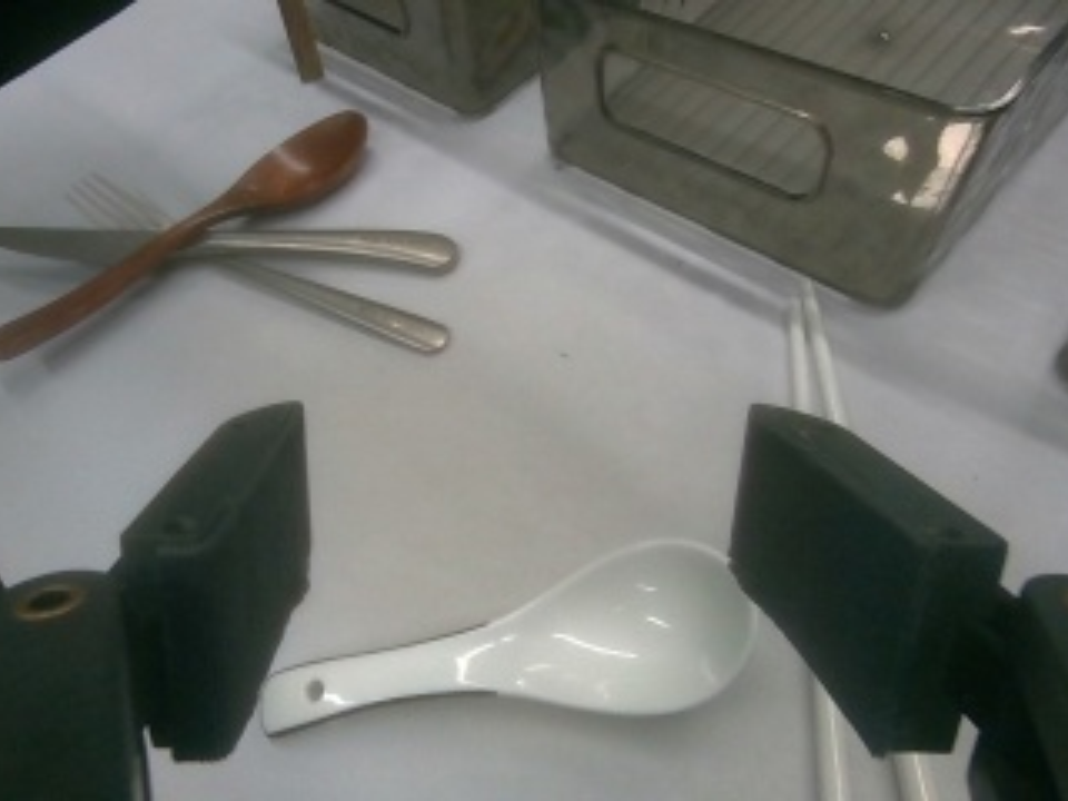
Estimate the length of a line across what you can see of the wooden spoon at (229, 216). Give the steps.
True size ≈ 17.5 cm
Endpoints: (9, 360), (365, 129)
Apparent size = √((365 − 9)² + (360 − 129)²) = 424 px
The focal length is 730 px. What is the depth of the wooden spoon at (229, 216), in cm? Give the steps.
Distance = focal length × true size ÷ apparent size = 730 × 17.5 ÷ 424 = 30.1 cm
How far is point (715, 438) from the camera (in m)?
0.22
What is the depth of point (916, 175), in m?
0.19
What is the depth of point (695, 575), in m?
0.18
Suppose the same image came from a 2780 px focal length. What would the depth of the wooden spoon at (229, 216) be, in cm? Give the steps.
Distance = focal length × true size ÷ apparent size = 2780 × 17.5 ÷ 424 = 114.7 cm
